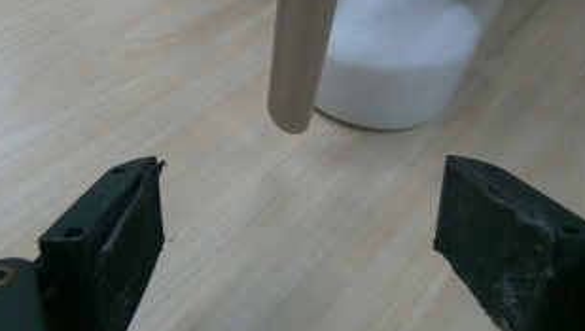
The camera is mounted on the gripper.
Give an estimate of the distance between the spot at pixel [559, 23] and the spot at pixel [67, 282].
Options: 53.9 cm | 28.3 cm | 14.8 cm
28.3 cm
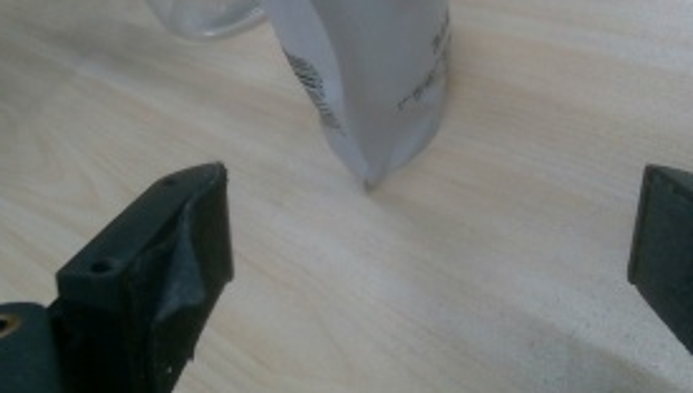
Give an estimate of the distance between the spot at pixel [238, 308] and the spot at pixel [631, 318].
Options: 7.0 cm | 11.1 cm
11.1 cm
